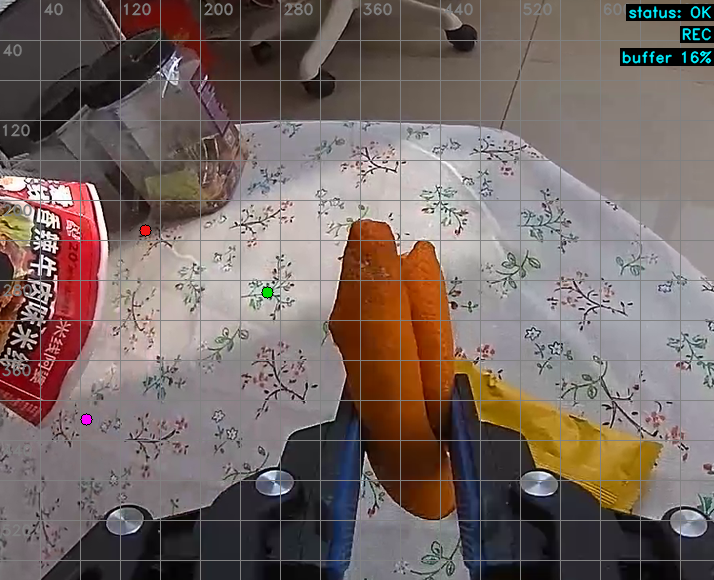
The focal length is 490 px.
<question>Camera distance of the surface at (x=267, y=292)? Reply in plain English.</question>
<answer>Depth: 36.6 centimeters.</answer>
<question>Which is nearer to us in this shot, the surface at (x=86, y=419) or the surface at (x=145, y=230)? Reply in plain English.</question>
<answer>I'd say the surface at (x=86, y=419).</answer>
